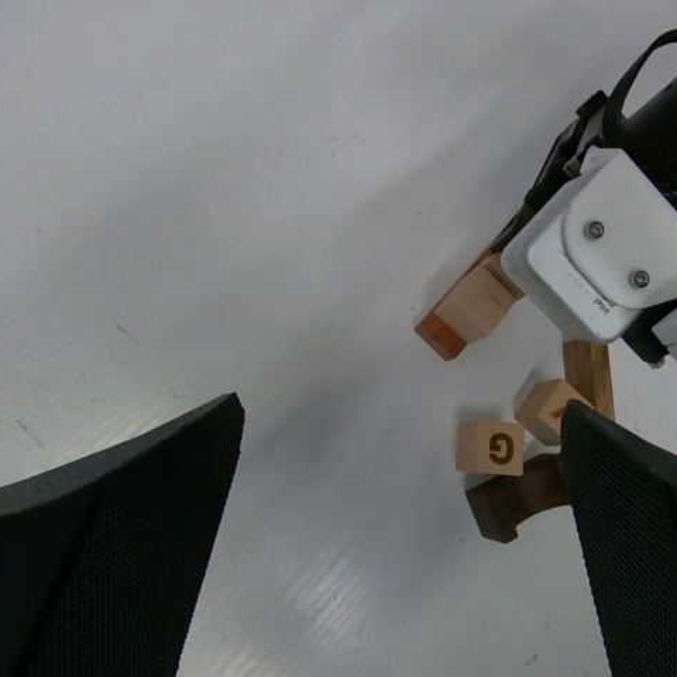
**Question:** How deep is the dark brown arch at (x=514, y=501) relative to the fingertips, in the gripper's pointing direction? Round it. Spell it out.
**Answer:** Five centimetres

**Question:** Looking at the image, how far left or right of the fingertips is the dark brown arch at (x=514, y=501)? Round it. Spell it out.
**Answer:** Six centimetres right

